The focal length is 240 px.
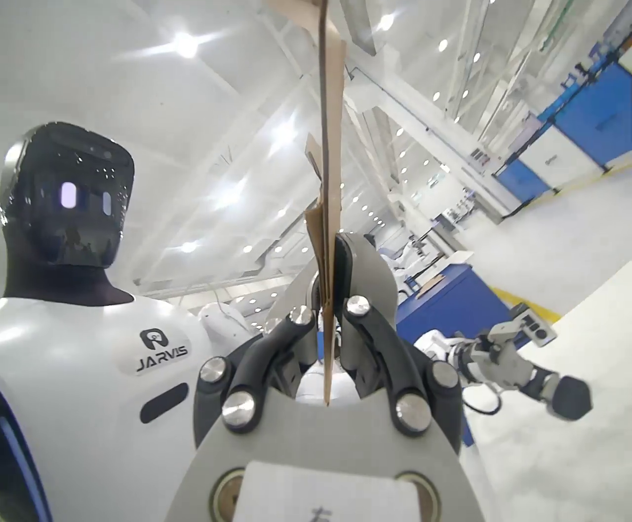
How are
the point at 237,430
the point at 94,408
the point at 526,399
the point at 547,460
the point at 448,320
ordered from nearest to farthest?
the point at 237,430 → the point at 94,408 → the point at 547,460 → the point at 526,399 → the point at 448,320

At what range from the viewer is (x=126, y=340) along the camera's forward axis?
259 millimetres

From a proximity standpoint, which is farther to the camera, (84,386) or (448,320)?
(448,320)

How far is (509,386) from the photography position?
321 millimetres

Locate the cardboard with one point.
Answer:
(330, 147)

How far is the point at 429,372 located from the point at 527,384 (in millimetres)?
376

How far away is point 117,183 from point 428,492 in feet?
1.762

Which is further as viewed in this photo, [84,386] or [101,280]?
[101,280]

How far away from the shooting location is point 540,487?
29.3cm

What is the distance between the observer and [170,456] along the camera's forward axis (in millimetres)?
254

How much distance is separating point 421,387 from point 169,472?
1.139 ft

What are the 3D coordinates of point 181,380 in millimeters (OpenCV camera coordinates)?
(-183, 174, 301)

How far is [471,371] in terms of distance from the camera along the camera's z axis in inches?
14.32

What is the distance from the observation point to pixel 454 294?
1.184 metres

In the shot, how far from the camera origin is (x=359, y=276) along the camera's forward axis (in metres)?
0.106

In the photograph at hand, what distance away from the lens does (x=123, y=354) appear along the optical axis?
0.245 metres

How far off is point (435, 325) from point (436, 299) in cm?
13.1

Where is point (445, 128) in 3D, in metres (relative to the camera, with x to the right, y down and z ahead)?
(2.088, -2.007, 3.963)
